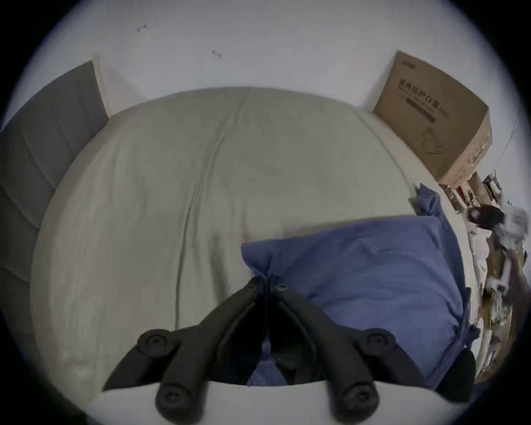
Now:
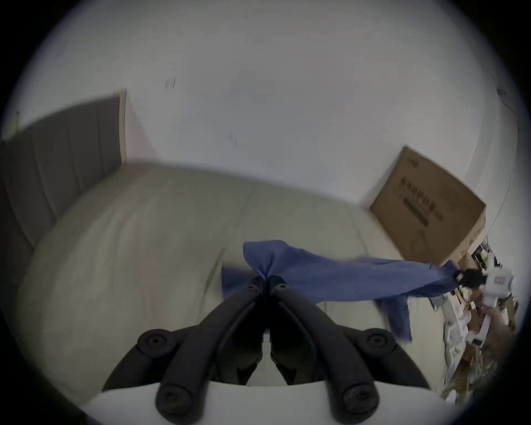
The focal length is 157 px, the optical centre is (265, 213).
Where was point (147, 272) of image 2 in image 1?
[147, 174]
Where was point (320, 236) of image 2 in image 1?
[329, 119]
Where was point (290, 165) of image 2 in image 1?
[280, 73]
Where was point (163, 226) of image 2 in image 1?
[160, 135]
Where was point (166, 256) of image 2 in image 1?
[166, 154]
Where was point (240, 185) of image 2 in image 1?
[232, 92]
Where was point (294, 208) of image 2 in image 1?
[294, 101]
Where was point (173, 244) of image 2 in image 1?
[172, 143]
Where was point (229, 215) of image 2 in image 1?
[227, 110]
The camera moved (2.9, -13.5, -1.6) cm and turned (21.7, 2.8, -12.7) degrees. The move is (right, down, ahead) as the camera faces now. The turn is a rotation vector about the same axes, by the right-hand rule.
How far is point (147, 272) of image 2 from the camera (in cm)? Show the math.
Same point in image 1: (147, 174)
Lens distortion: too large to triangulate
Estimated depth ~ 22.2 cm
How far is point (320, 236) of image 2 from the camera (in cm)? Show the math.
Same point in image 1: (329, 119)
Lens distortion: too large to triangulate
Estimated depth ~ 44.9 cm
